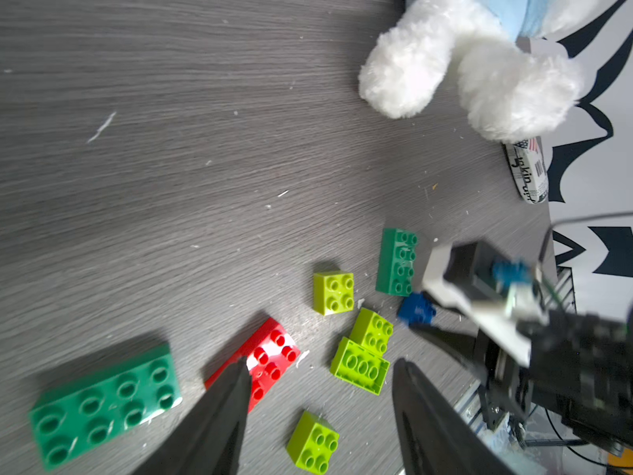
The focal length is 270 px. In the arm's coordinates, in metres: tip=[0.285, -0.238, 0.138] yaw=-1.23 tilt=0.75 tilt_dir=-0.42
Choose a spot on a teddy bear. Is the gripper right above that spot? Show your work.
Teddy bear: at (519, 91)
Going straight down, the gripper lands at: (227, 308)
Error right in the picture ≈ 0.188 m
Error up in the picture ≈ 0.155 m
Picture right, in the arm's axes = (cos(yaw), sin(yaw)) = (cos(-1.23), sin(-1.23)) = (0.334, -0.942)
Picture up, in the arm's axes = (-sin(yaw), cos(yaw)) = (0.942, 0.334)
Move = error right × picture right + error up × picture up = 0.188 × (0.334, -0.942) + 0.155 × (0.942, 0.334) = (0.209, -0.125) m
Target = tip + move = (0.285, -0.238) + (0.209, -0.125) = (0.494, -0.363) m
Length of the move = √(0.209² + (-0.125)²) = 0.244 m
Lined up (within 0.02 m)? 0.244 ≥ 0.02, so no
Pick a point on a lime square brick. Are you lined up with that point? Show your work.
Lime square brick: at (313, 444)
Going straight down, the gripper lands at: (227, 308)
Error right in the picture ≈ 0.068 m
Error up in the picture ≈ -0.109 m
Picture right, in the arm's axes = (cos(yaw), sin(yaw)) = (cos(-1.23), sin(-1.23)) = (0.334, -0.942)
Picture up, in the arm's axes = (-sin(yaw), cos(yaw)) = (0.942, 0.334)
Move = error right × picture right + error up × picture up = 0.068 × (0.334, -0.942) + (-0.109) × (0.942, 0.334) = (-0.080, -0.100) m
Target = tip + move = (0.285, -0.238) + (-0.080, -0.100) = (0.205, -0.338) m
Length of the move = √((-0.080)² + (-0.100)²) = 0.128 m
Lined up (within 0.02 m)? 0.128 ≥ 0.02, so no
